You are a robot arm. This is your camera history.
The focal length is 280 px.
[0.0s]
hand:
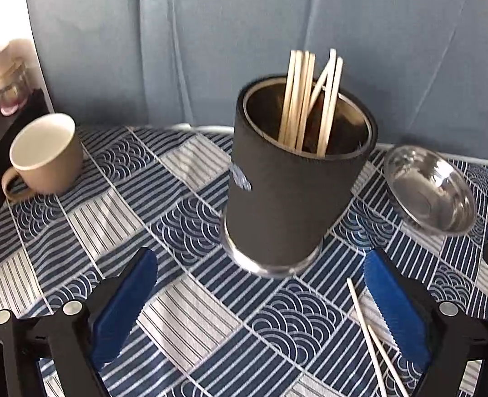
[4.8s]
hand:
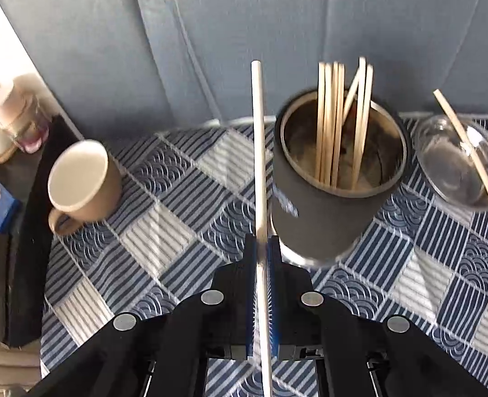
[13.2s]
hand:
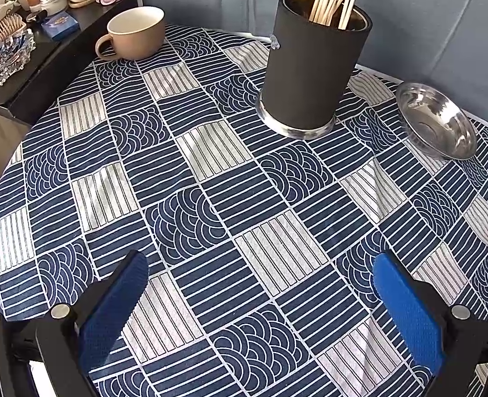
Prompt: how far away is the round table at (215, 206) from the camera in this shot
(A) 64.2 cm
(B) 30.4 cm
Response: B

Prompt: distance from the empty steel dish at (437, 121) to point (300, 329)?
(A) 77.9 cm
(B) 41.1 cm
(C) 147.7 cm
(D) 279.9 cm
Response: B

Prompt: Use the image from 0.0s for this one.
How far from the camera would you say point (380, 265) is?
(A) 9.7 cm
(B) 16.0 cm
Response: A

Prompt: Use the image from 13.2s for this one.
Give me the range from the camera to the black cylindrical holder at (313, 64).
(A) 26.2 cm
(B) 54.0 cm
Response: A

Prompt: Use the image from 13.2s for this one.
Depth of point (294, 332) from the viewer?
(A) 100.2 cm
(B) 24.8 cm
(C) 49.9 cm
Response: B

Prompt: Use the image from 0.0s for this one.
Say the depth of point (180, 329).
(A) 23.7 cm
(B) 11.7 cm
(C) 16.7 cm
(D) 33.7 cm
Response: A

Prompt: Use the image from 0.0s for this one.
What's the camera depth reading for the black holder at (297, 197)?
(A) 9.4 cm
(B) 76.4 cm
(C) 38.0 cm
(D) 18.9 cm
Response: D

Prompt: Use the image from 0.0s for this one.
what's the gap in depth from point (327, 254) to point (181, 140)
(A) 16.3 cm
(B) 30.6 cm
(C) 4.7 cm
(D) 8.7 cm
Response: D

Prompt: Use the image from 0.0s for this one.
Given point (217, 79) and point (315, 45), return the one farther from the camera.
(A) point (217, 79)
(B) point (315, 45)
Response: A

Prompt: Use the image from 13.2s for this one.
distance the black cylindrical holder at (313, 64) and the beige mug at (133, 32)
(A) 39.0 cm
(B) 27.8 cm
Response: B

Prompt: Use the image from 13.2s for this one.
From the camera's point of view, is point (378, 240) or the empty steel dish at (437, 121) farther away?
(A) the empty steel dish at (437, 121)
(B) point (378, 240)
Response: A

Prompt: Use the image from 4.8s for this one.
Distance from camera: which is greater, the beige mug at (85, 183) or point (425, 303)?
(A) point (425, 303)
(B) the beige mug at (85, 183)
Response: B

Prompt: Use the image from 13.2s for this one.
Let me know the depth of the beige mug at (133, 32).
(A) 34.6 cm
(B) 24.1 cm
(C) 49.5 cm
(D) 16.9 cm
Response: A

